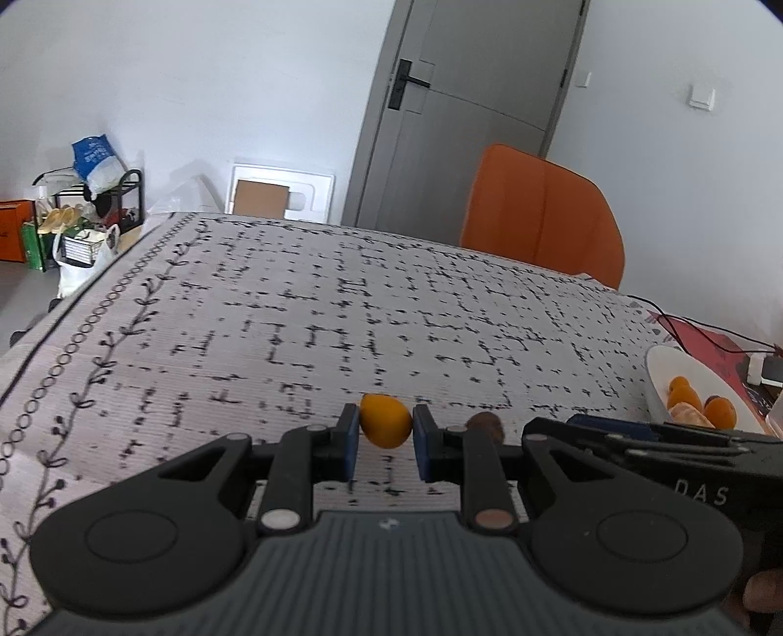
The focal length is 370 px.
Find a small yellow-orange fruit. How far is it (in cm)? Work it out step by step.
Pixel: (384, 418)
Edge pixels: (385, 395), (385, 448)
Size in the image = 448 - 395 = 53 px
Real size ≈ 2.1 cm
Depth = focal length · real size / size in the image = 370 · 2.1 / 53 = 14.7 cm
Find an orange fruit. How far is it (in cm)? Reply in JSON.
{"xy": [683, 394], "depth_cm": 23.9}
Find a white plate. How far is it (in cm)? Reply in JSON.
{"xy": [664, 363], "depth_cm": 28.7}
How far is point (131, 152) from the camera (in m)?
1.237
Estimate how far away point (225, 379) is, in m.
0.188
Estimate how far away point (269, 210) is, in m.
1.466
